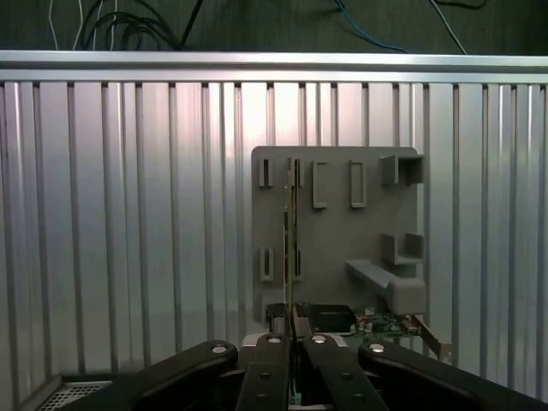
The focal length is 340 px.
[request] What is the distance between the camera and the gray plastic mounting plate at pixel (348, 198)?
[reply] About 41.4 centimetres
